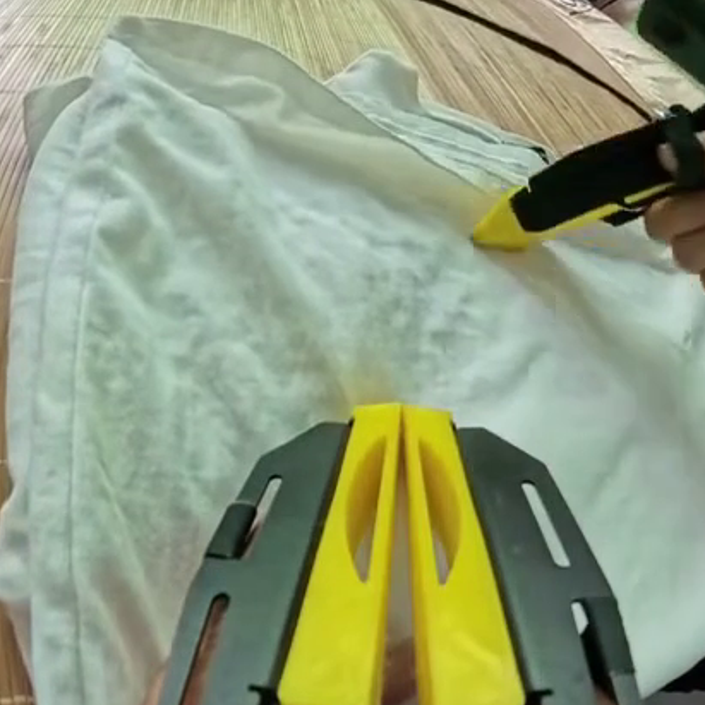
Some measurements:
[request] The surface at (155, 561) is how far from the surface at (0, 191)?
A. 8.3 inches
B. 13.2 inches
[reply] B.
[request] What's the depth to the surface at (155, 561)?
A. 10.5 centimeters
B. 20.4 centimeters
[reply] B.
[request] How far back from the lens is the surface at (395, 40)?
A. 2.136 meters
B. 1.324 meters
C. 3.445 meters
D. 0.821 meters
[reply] D.
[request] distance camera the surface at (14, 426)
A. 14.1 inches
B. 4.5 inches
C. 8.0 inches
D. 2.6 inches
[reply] C.
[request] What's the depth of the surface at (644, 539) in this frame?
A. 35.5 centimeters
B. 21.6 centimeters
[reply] A.
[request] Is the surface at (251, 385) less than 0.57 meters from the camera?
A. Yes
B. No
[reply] A.
